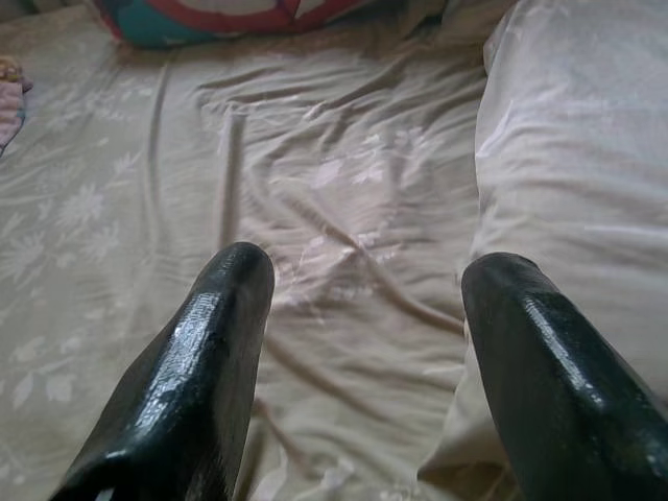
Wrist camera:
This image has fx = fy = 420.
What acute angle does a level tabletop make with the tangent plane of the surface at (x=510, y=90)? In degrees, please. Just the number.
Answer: 42
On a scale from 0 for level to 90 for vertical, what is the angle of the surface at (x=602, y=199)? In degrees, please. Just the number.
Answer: 7
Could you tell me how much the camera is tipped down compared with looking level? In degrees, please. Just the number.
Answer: 52
